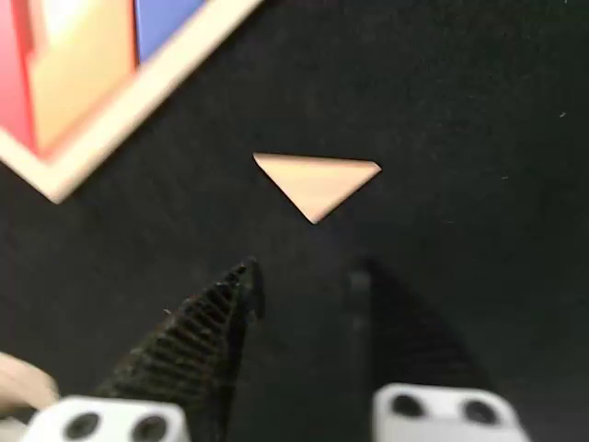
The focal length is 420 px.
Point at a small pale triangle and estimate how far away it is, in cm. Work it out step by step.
Position in the image: (317, 182)
Endpoints: (313, 223), (317, 158)
Size in the image = √((317 − 313)² + (223 − 158)²) = 65 px
True size ≈ 2.9 cm
Depth = focal length × true size ÷ size in the image = 420 × 2.9 ÷ 65 = 18.7 cm
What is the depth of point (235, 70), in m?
0.15
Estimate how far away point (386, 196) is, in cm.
18.1
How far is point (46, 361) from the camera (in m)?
0.19
